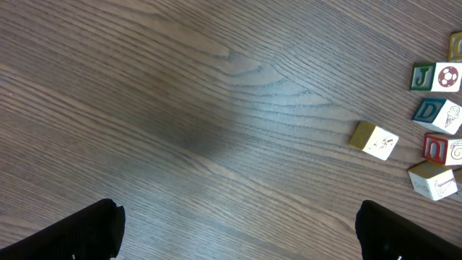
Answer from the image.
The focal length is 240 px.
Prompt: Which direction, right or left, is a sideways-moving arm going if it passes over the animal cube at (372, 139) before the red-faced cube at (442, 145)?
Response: Right

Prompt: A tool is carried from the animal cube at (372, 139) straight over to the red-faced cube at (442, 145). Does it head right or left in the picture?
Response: Right

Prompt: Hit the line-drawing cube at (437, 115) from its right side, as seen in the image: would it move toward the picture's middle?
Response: Yes

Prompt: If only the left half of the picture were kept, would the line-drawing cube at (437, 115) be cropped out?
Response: Yes

